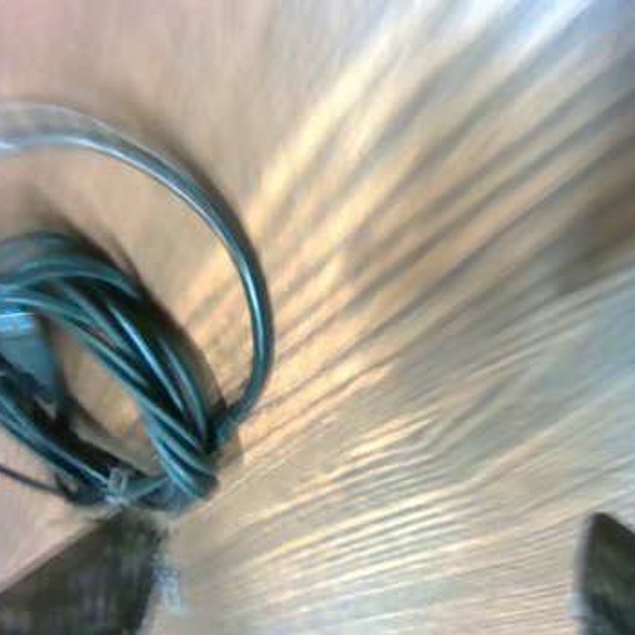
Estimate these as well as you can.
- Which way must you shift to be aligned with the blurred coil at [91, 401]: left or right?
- left
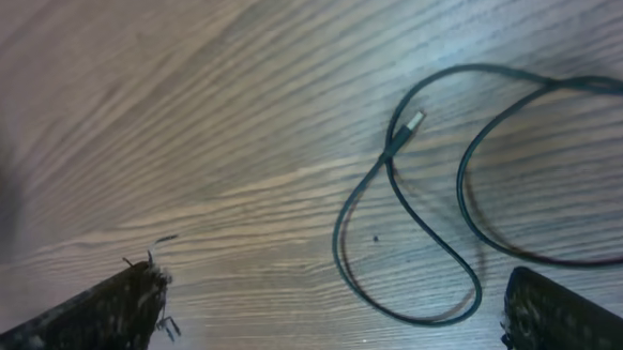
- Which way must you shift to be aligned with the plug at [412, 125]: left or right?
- right
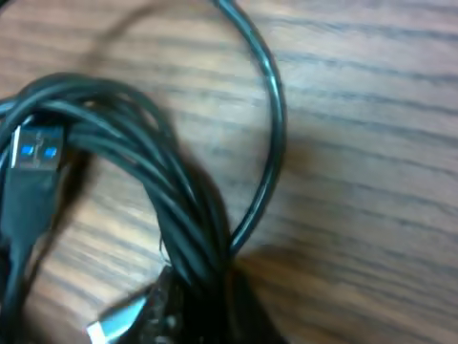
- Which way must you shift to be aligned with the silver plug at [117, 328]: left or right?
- left
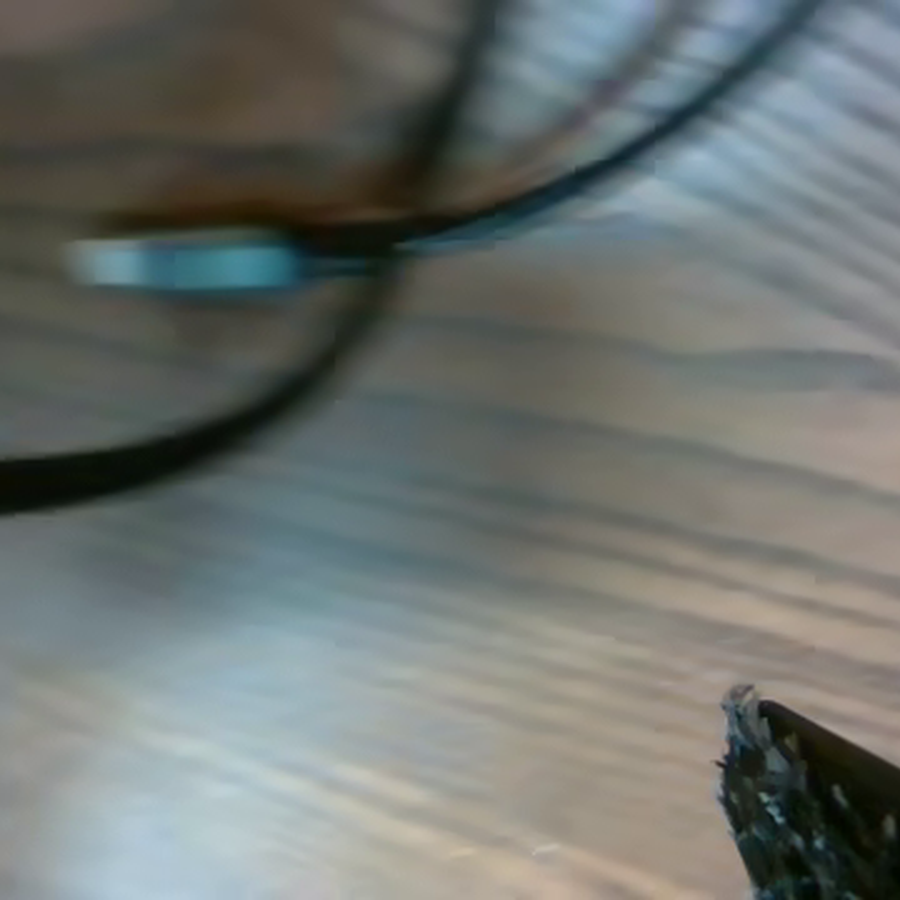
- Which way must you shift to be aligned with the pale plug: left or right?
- left
